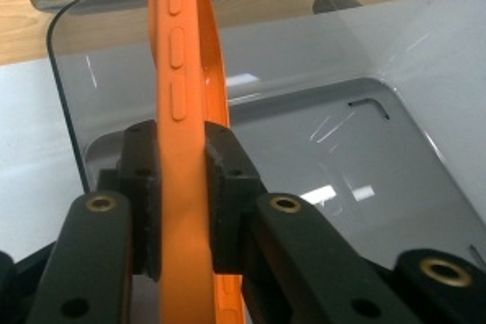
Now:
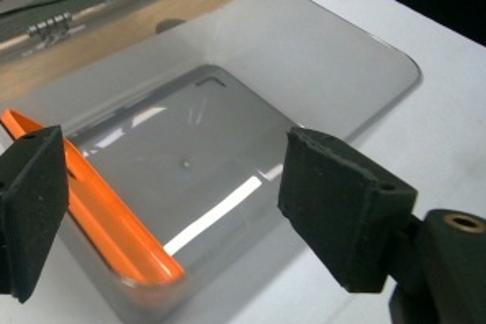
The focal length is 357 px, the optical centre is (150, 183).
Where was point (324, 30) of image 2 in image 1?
out of view
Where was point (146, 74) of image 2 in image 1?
[285, 67]
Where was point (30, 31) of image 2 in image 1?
out of view
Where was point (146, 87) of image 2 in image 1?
[279, 86]
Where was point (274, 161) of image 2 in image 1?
hidden
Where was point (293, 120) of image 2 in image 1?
[471, 202]
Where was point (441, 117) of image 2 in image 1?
out of view
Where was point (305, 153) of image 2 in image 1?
on the gripper
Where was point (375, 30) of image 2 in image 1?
out of view
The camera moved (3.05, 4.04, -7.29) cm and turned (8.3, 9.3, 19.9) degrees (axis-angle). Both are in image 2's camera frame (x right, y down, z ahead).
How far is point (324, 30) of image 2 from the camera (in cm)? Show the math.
Match in image 1: out of view, so can't triangulate
Depth ≈ 25.5 cm
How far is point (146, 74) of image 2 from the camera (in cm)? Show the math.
Match in image 1: (285, 67)
Lens distortion: small
Corrected for the turn = (285, 67) rotated by (-8.3, -9.3, -19.9) degrees = (184, 98)
Parallax in x = 184 − 146 = 38 px
Pixels from centre = 184 − 150 = 34 px
Depth = (focal length × move right − pixels from centre × move ahead) ÷ parallax = (357 × 3.05 − 34 × (-7.29)) ÷ 38 = (1088.85 − (-247.86)) ÷ 38 = 1336.71 ÷ 38 = 35.2 cm
